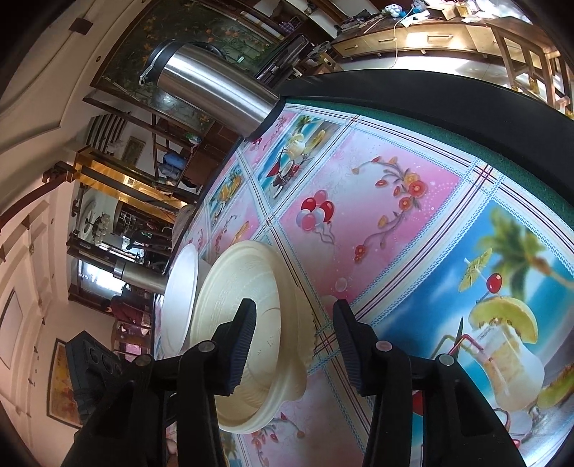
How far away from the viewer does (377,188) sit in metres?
0.151

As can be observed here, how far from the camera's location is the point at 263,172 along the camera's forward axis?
12.62 inches

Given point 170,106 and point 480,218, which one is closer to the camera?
point 480,218

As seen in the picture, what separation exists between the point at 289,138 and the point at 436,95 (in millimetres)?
220

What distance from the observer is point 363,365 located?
69 mm

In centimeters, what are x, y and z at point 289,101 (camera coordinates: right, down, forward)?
(-0.7, -29.7, 38.2)

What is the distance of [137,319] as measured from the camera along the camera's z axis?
2314 millimetres

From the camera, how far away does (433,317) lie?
0.093m

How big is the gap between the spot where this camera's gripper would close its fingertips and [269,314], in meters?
0.067

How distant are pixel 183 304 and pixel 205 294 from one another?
0.412 feet

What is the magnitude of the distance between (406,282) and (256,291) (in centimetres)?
13.1

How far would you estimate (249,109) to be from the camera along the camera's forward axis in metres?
0.367

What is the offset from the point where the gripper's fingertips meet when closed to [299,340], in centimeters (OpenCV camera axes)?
(0.2, 1.2, -2.2)

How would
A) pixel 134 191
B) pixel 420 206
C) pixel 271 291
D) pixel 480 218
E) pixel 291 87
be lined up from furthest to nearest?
pixel 134 191 > pixel 291 87 > pixel 271 291 > pixel 420 206 > pixel 480 218

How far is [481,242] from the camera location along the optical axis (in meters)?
0.084

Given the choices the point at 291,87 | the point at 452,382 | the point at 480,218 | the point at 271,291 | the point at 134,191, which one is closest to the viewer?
the point at 452,382

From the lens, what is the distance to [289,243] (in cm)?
20.6

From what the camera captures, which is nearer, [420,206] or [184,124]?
[420,206]

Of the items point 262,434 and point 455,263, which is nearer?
point 455,263

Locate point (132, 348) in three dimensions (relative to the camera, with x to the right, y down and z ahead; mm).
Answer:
(-1987, 1256, 1981)

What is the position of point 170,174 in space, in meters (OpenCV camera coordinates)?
(-1.738, -1.033, 2.687)

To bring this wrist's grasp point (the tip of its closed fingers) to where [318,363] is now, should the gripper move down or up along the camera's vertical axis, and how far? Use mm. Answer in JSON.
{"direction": "down", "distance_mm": 43}

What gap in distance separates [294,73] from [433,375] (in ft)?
7.076

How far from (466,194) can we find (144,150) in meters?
5.394

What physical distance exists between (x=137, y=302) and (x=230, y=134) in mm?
2781

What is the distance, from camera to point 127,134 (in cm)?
343.0

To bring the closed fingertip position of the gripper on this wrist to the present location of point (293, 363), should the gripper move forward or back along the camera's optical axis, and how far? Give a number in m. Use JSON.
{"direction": "back", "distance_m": 0.029}
